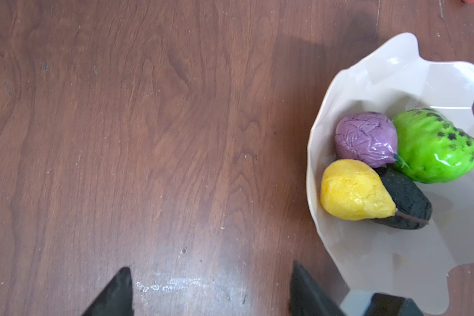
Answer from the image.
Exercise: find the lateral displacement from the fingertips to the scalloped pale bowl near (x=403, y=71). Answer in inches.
right 8.5 in
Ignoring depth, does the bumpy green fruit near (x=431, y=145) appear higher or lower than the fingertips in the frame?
higher
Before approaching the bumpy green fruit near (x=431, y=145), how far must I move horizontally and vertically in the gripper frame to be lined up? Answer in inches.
right 8.3 in, down 1.3 in
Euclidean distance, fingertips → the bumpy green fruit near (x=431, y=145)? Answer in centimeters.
26.0 cm
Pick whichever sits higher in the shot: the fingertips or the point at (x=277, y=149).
the point at (x=277, y=149)
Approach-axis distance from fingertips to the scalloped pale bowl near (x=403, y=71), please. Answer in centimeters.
22.2 cm
